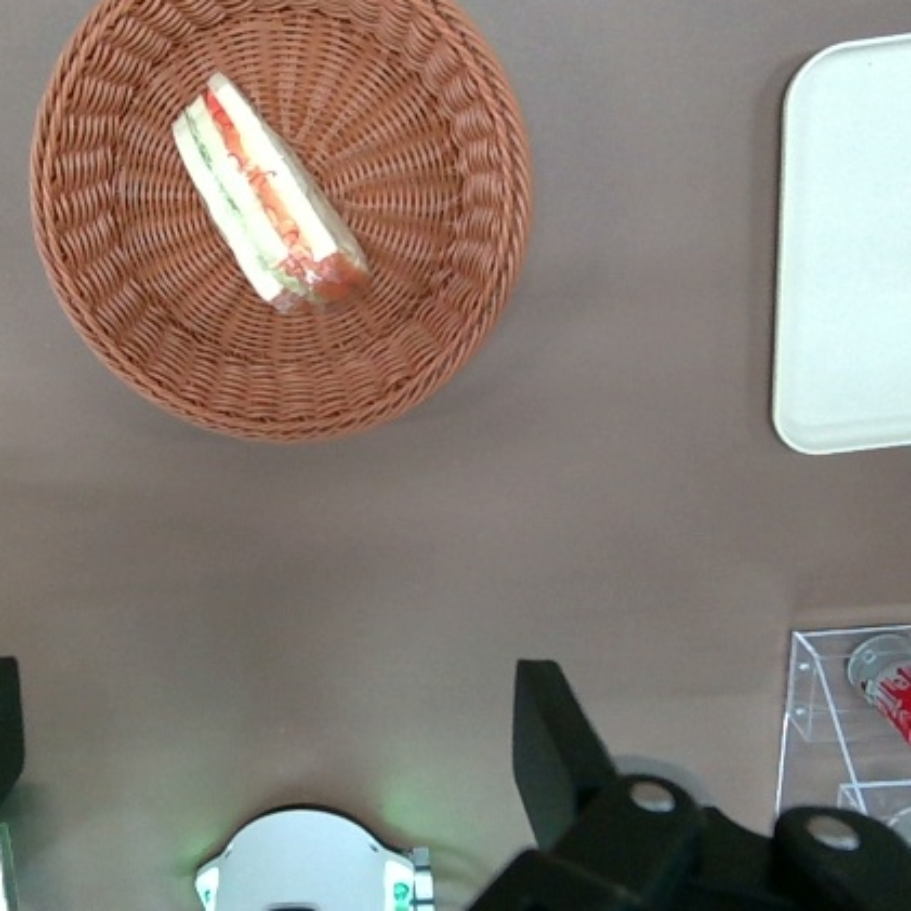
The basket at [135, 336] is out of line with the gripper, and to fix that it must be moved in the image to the right.
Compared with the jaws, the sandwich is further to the left in the image.
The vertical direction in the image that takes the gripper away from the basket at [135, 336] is down.
